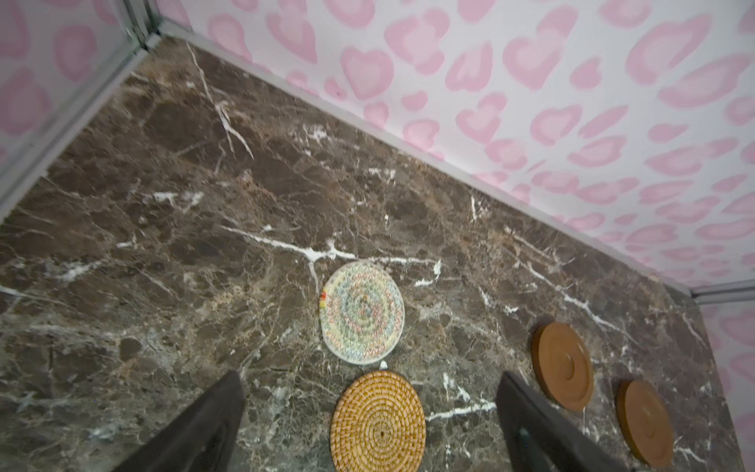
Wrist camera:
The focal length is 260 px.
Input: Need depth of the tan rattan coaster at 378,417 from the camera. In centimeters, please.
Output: 27.8
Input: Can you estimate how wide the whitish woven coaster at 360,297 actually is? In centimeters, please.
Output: 10.0
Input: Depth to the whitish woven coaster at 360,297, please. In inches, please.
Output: 12.2
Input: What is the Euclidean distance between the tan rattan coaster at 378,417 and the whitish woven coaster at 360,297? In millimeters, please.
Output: 117
